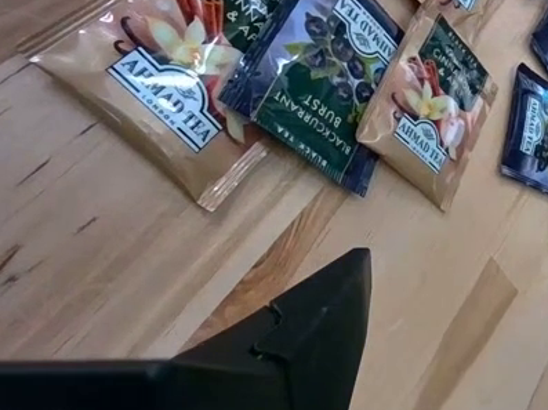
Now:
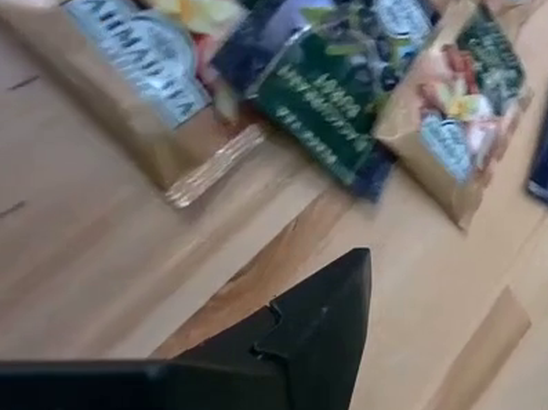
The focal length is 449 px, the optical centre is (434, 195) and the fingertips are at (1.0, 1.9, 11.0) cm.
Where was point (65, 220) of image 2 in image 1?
[125, 228]
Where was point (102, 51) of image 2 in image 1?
[139, 99]
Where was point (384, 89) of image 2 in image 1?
[361, 101]
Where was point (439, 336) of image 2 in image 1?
[432, 306]
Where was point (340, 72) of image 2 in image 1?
[322, 92]
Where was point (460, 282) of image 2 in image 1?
[447, 257]
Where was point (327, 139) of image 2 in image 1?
[318, 147]
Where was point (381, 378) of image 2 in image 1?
[380, 347]
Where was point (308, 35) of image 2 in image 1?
[292, 65]
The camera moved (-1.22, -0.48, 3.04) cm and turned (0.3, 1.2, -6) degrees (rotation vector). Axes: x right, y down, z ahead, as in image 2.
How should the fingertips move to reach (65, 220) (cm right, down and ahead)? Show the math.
Match in image 1: (125, 228)
Lens distortion: small
Corrected for the turn = (125, 228) rotated by (-0.3, -1.2, 6) degrees = (109, 197)
Parallax in x = 109 − 65 = 44 px
Pixels from centre = 109 − 434 = -325 px
Depth = (focal length × move right − pixels from centre × move ahead) / parallax = (449 × (-1.22) − (-325) × 3.04) / 44 = (-547.78 − (-988)) / 44 = 440.22 / 44 = 10.0 cm
Right of the camera = (x − centre x) × depth / focal length = (65 − 434) × 10.0 / 449 = -8.2 cm
Down from the camera = (y − centre y) × depth / focal length = (220 − 195) × 10.0 / 449 = 0.6 cm
From the fingertips = (right, down, depth) − fingertips = (-8.2, 0.6, 10.0) − (1.0, 1.9, 11.0) = (-9.2, -1.3, -1.0) cm
Would closing now pinch that exact spot? no
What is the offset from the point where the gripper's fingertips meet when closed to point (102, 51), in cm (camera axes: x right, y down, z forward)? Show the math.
Match in image 1: (139, 99)
Lens distortion: small
Corrected for the turn = (139, 99) rotated by (-0.3, -1.2, 6) degrees = (138, 69)
Parallax in x = 138 − 102 = 36 px
Pixels from centre = 138 − 434 = -296 px
Depth = (focal length × move right − pixels from centre × move ahead) / parallax = (449 × (-1.22) − (-296) × 3.04) / 36 = (-547.78 − (-899.84)) / 36 = 352.06 / 36 = 9.8 cm
Right of the camera = (x − centre x) × depth / focal length = (102 − 434) × 9.8 / 449 = -7.2 cm
Down from the camera = (y − centre y) × depth / focal length = (51 − 195) × 9.8 / 449 = -3.1 cm
From the fingertips = (right, down, depth) − fingertips = (-7.2, -3.1, 9.8) − (1.0, 1.9, 11.0) = (-8.2, -5.0, -1.2) cm
Would closing now pinch that exact spot? no
